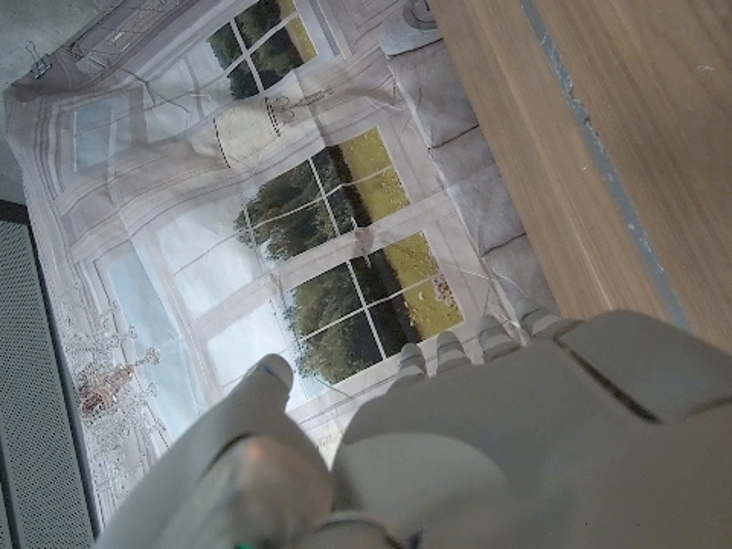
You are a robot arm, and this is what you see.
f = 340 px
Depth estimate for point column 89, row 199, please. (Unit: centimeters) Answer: Approx. 67.9 cm.
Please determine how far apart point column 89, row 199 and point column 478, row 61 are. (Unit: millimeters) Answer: Approx. 695 mm.
